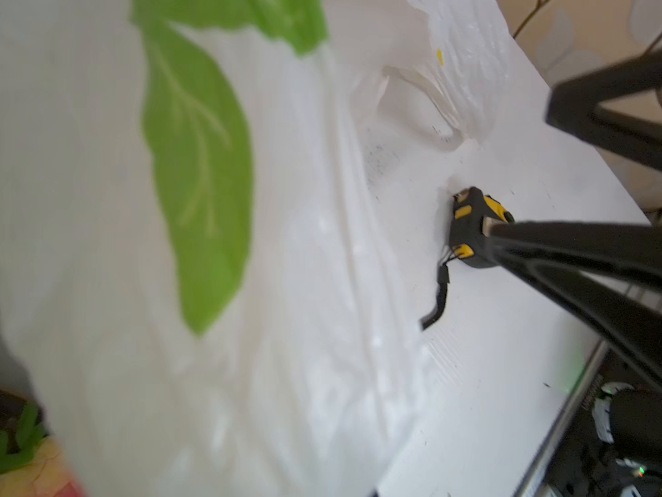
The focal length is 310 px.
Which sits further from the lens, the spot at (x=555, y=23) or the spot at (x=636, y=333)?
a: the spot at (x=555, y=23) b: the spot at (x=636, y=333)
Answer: a: the spot at (x=555, y=23)
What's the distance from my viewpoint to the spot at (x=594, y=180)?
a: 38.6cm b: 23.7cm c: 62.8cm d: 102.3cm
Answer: a: 38.6cm
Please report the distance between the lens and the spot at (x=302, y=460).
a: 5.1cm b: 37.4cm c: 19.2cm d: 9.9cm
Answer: c: 19.2cm
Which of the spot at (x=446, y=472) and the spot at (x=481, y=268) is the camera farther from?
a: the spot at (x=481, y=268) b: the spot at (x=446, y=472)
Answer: a: the spot at (x=481, y=268)
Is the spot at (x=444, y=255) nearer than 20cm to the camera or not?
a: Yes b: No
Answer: b: No
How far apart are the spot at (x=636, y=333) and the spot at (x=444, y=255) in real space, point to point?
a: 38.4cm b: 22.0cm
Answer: b: 22.0cm
